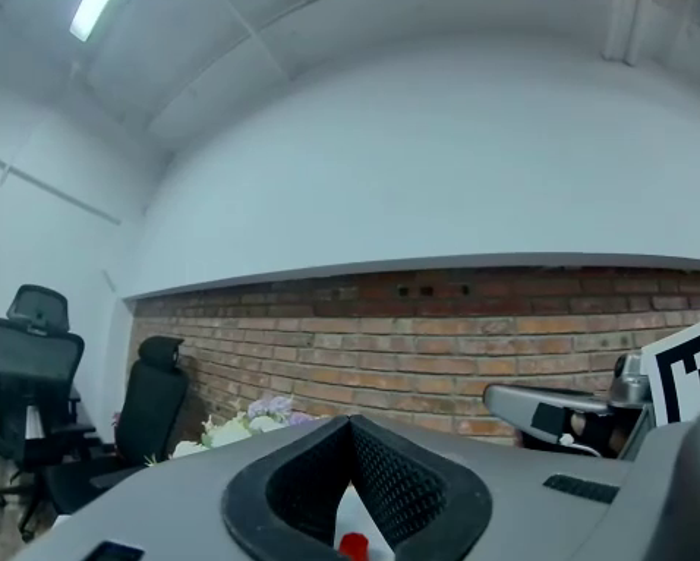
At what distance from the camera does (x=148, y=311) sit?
140.2cm

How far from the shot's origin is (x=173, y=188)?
1.585 meters

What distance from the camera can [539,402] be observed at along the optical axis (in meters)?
0.114

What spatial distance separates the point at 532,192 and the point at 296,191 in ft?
2.693

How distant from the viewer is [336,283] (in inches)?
32.55

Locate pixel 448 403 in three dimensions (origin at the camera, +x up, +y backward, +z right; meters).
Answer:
(-0.350, -0.554, 0.290)

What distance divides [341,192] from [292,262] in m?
0.305

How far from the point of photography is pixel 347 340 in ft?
2.407

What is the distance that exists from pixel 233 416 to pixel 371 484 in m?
1.021

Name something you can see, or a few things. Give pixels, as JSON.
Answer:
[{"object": "red cup", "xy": [353, 557]}]

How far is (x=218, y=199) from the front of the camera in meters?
1.123

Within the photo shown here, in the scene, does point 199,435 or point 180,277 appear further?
point 180,277

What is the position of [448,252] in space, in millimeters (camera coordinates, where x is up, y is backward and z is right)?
(77, -567, 261)

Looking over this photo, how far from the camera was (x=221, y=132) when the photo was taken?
154.4cm

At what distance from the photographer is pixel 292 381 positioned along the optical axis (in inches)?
29.76

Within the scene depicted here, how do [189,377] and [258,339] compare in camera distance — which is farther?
[189,377]

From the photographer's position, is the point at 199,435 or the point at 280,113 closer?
the point at 199,435

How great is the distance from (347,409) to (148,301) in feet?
6.079
